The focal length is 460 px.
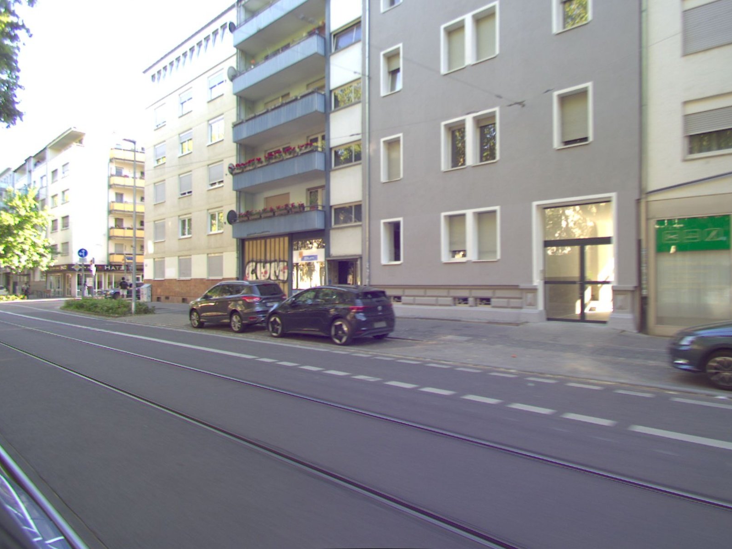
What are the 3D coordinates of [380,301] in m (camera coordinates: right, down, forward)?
(0.40, 0.71, 12.41)

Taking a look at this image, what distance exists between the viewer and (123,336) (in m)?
14.5

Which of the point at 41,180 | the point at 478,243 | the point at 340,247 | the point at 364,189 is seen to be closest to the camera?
the point at 478,243

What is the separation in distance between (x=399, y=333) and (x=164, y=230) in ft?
83.4

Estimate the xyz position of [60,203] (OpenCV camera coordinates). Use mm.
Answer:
(-33470, -7605, 51099)

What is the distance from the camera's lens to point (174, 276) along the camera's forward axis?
32128 mm

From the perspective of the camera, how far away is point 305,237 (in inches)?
892

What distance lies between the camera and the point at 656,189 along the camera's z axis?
12.3m

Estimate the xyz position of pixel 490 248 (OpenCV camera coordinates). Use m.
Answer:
(4.38, -0.90, 15.97)

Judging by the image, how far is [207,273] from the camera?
2921cm

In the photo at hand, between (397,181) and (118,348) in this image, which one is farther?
(397,181)

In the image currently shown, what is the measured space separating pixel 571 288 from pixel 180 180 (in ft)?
86.4

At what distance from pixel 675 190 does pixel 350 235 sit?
12401 millimetres

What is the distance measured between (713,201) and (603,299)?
899cm

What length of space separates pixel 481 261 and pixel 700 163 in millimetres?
6860

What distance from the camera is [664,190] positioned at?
12.1 m

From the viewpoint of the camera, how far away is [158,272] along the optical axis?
34016 millimetres

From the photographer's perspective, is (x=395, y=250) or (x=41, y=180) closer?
(x=395, y=250)

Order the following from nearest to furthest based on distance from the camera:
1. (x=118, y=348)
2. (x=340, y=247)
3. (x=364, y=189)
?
1. (x=118, y=348)
2. (x=364, y=189)
3. (x=340, y=247)

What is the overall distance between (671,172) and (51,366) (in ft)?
50.0

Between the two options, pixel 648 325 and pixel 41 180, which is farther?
pixel 41 180

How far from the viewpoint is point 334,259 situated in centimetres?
2115

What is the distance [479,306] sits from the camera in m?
16.2
